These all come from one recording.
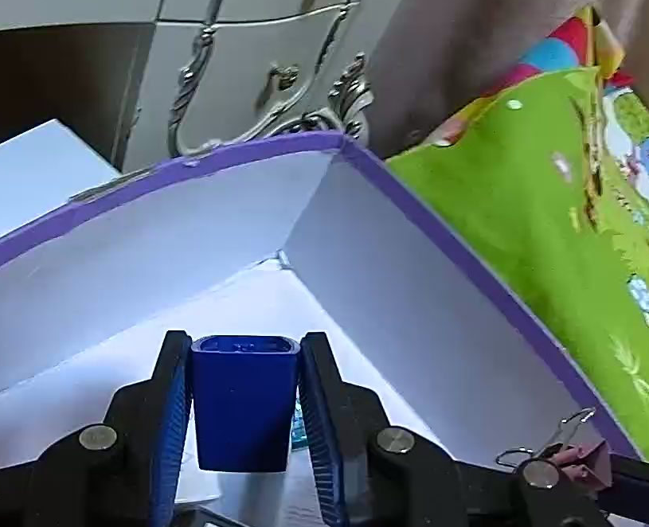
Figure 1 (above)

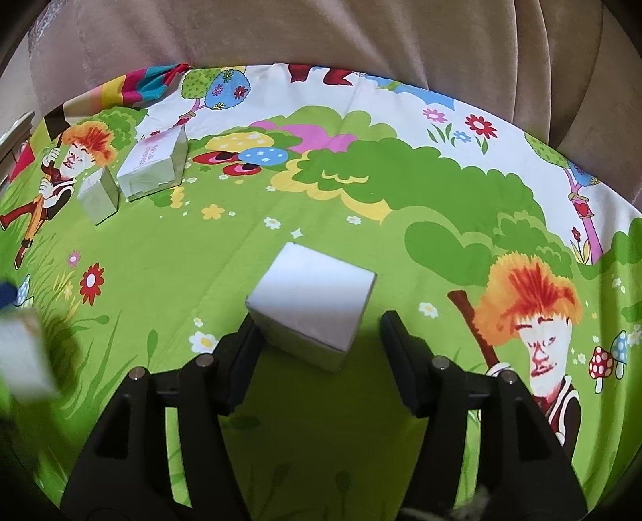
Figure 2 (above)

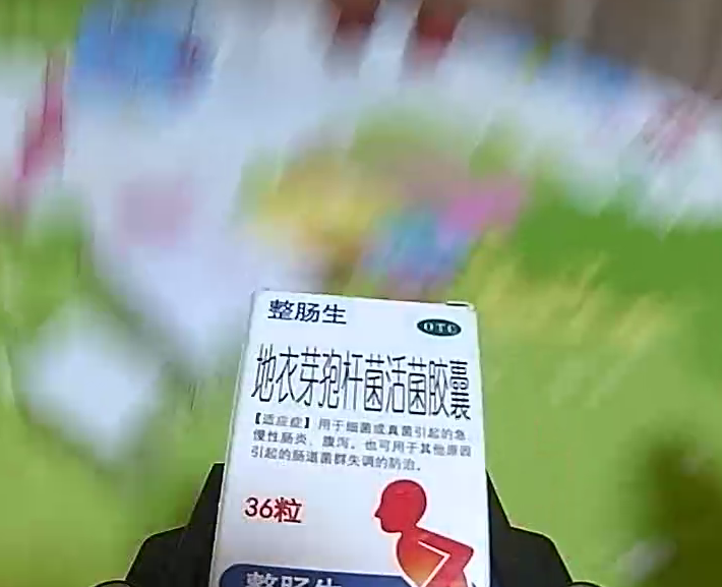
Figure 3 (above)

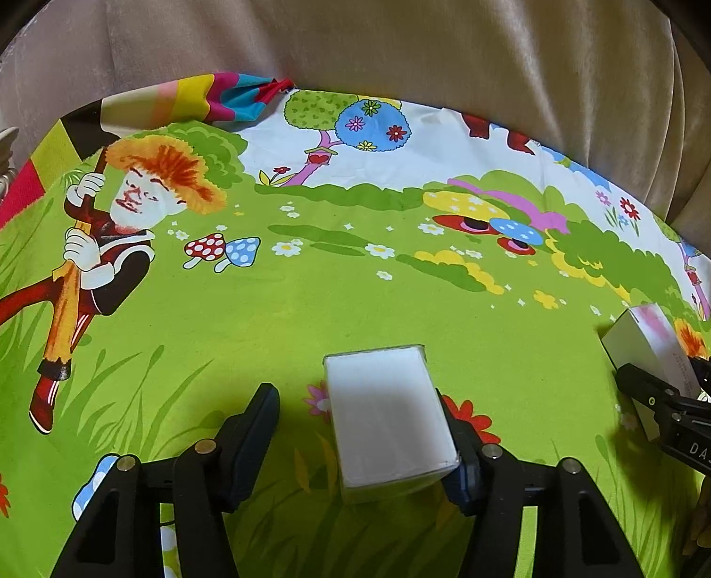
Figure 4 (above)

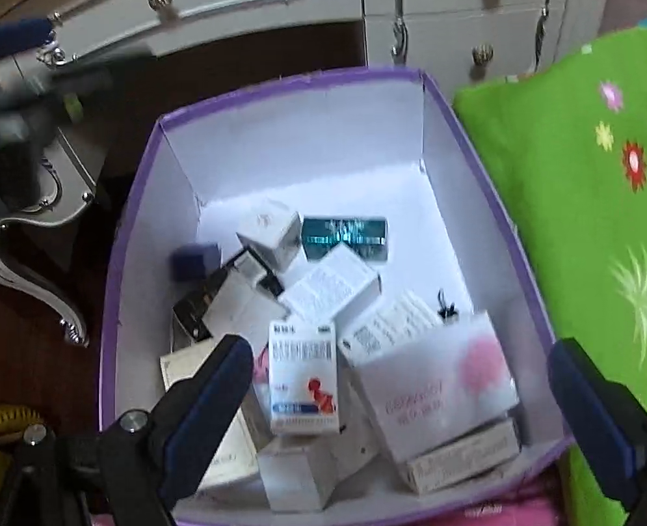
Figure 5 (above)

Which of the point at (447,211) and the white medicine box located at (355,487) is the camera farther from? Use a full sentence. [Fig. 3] Between the point at (447,211) and the white medicine box located at (355,487), the greater distance from the camera belongs to the point at (447,211).
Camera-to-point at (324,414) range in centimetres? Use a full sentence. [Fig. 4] In camera coordinates, the point at (324,414) has a depth of 11.7 cm.
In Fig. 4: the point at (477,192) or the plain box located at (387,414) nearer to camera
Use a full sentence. Measured from the camera, the closer of the point at (477,192) and the plain box located at (387,414) is the plain box located at (387,414).
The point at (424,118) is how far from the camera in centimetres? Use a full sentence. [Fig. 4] The camera is separated from the point at (424,118) by 32.9 cm.
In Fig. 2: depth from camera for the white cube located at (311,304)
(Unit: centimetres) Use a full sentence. The camera sees the white cube located at (311,304) at a depth of 8.6 cm.
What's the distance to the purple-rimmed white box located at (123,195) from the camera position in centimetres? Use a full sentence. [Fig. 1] Judging by eye, the purple-rimmed white box located at (123,195) is 18.5 cm from the camera.
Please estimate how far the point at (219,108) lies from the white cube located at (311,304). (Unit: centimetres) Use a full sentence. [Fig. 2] The straight-line distance between the point at (219,108) and the white cube located at (311,304) is 39.8 cm.
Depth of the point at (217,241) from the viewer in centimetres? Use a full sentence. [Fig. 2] The point at (217,241) sits 16.0 cm from the camera.
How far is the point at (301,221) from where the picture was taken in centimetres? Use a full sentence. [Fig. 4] Measured from the camera, the point at (301,221) is 22.3 cm away.
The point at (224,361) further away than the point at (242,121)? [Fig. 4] no
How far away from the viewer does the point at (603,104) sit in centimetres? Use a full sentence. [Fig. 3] Looking through the camera, the point at (603,104) is about 42.4 cm away.
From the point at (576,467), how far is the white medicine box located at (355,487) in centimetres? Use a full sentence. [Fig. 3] The distance from the point at (576,467) to the white medicine box located at (355,487) is 17.9 cm.
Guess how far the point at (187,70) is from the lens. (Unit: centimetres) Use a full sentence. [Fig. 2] Seen from the camera, the point at (187,70) lies at a depth of 34.1 cm.
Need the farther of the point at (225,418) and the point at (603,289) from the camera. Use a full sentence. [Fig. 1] From the camera's viewpoint, the farther of the point at (225,418) and the point at (603,289) is the point at (603,289).
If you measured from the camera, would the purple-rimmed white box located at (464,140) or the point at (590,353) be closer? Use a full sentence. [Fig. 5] The purple-rimmed white box located at (464,140) and the point at (590,353) differ in depth, and the closer of them is the point at (590,353).
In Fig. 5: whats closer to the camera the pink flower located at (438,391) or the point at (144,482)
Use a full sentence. Comparing the pink flower located at (438,391) and the point at (144,482), the smaller distance from the camera belongs to the point at (144,482).
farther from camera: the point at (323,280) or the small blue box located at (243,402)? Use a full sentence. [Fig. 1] Ranking the point at (323,280) and the small blue box located at (243,402) by depth, the farther comes out as the point at (323,280).
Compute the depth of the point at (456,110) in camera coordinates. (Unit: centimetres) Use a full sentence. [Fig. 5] Seen from the camera, the point at (456,110) lies at a depth of 28.0 cm.
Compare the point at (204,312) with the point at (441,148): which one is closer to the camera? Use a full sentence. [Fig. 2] In the depth comparison of the point at (204,312) and the point at (441,148), the closer one is the point at (204,312).
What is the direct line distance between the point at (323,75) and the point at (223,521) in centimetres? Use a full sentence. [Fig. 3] The segment joining the point at (323,75) and the point at (223,521) has a length of 35.4 cm.
